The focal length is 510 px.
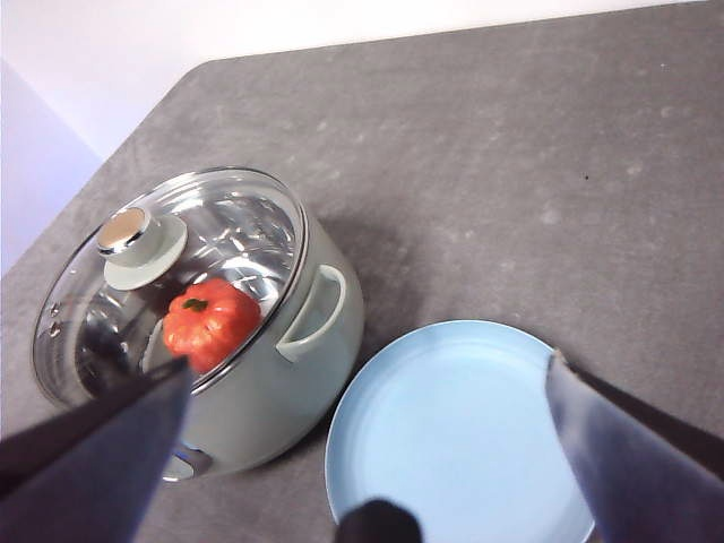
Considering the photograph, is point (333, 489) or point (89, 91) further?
point (89, 91)

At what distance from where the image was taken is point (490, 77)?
63.8 cm

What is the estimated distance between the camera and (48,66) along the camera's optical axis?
119.7 centimetres

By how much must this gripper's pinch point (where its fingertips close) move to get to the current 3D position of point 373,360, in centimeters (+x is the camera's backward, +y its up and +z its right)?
(-29.3, -5.0, 0.2)

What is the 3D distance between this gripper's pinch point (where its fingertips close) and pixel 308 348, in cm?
21.9

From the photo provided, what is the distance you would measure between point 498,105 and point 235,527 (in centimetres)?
51.2

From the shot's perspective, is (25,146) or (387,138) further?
(25,146)

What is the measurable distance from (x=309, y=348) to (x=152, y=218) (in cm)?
14.1

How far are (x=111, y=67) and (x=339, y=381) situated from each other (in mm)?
1027

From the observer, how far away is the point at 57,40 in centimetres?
110.3

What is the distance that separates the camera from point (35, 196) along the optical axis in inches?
49.81

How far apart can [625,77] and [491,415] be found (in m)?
0.400

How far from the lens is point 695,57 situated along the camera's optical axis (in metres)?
0.530

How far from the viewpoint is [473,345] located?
0.418 metres

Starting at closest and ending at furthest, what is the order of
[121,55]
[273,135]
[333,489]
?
1. [333,489]
2. [273,135]
3. [121,55]

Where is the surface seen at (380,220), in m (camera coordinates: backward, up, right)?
(-0.559, 0.055, 0.010)

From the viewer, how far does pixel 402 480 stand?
15.06 inches

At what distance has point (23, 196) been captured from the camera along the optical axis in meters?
1.242

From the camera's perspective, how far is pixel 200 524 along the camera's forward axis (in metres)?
0.426

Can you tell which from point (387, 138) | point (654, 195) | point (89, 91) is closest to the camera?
point (654, 195)

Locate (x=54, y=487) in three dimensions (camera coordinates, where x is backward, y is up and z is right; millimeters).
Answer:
(-76, -32, -47)

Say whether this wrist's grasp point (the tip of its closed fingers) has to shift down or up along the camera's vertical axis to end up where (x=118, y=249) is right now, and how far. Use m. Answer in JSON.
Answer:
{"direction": "up", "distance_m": 0.040}

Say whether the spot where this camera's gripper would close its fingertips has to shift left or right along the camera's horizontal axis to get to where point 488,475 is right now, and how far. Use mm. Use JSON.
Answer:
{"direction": "right", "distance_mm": 83}

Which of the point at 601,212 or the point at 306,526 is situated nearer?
the point at 306,526

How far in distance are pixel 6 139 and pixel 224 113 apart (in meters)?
0.721

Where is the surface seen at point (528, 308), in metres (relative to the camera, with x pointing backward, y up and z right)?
(-0.431, -0.032, 0.133)

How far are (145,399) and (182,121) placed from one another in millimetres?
879
